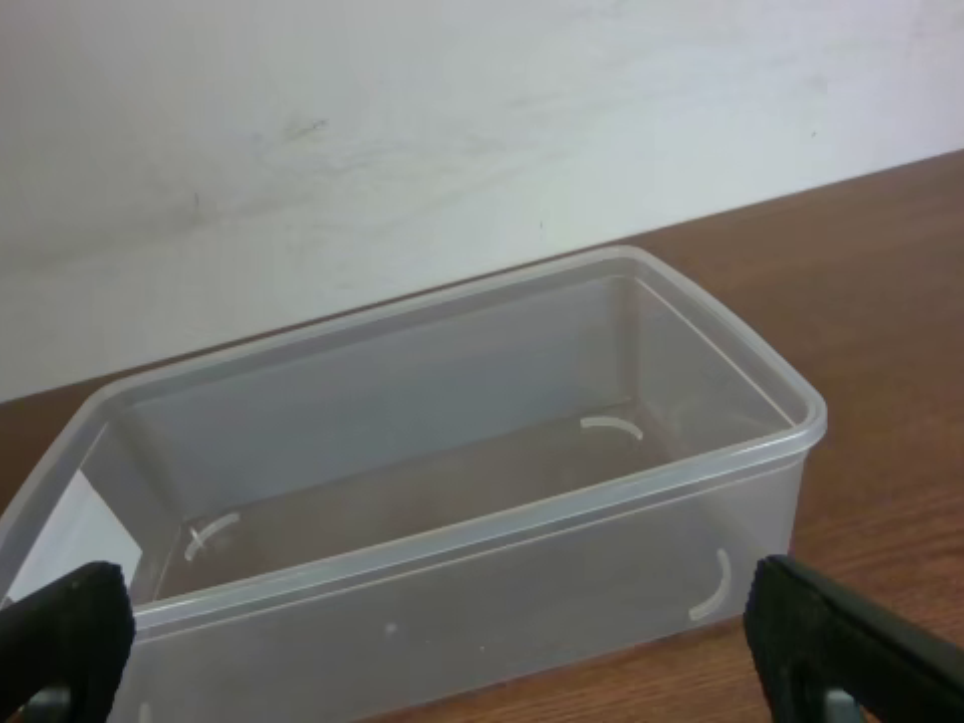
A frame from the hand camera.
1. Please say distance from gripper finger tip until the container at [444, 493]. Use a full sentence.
The distance separating the container from the fingertips is 28 cm.
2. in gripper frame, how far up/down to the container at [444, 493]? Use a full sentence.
In the gripper frame, the vertical correction needed to align with the container at [444, 493] is 16 cm down.
